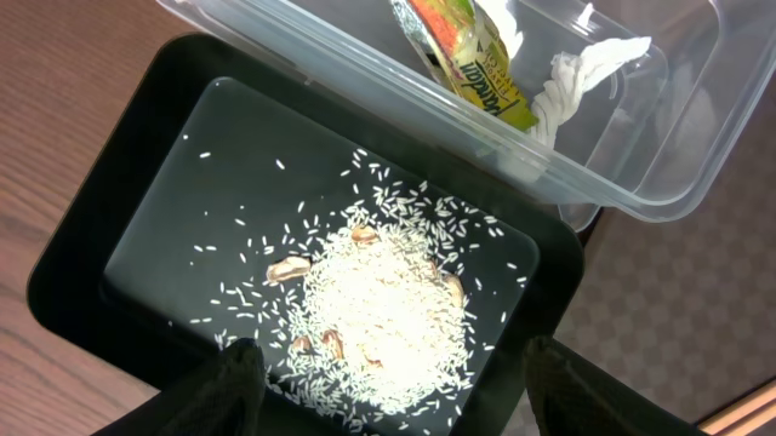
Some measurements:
Input: How far ahead of the fingertips is the shallow black rectangular tray seen at <81, 309>, measured along the gripper's pointing direction?
Output: 119 millimeters
Input: In this picture, the shallow black rectangular tray seen at <81, 309> is left of the gripper or right?
Output: left
